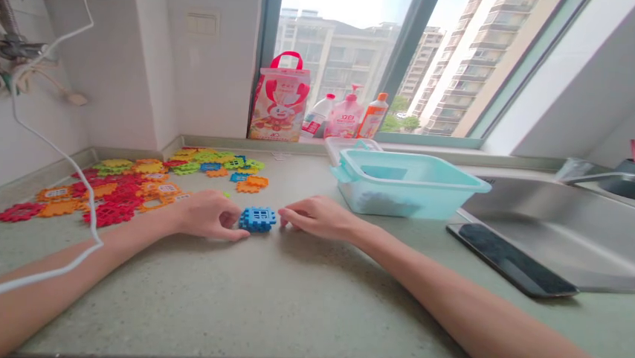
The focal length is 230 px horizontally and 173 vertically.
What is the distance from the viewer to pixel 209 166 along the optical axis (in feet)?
1.84

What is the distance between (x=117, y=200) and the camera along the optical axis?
0.37 m

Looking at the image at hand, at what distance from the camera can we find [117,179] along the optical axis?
0.43m

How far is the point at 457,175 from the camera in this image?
54.9 cm

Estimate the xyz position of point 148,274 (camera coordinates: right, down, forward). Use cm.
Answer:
(-21.9, 16.6, 28.2)

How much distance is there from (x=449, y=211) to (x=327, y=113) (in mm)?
496

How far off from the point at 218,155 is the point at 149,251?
39.8cm

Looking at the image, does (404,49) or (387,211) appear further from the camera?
(404,49)

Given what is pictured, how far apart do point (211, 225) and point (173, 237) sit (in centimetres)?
6.8

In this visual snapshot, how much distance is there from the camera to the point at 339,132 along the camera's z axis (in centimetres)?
79.6

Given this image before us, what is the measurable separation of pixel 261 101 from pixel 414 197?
0.50 metres

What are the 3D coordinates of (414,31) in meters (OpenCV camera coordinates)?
(0.287, -0.581, 0.698)

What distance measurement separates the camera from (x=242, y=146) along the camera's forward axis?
0.71 m

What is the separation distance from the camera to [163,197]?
0.41m

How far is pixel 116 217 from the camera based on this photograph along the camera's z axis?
0.34 meters

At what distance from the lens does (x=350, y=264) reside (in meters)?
0.39

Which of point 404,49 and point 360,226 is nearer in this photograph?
point 360,226

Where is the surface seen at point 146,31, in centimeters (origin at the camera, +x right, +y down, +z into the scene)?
(-33.5, -38.8, 34.7)

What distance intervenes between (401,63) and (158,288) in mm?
942

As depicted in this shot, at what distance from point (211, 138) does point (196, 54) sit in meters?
0.32
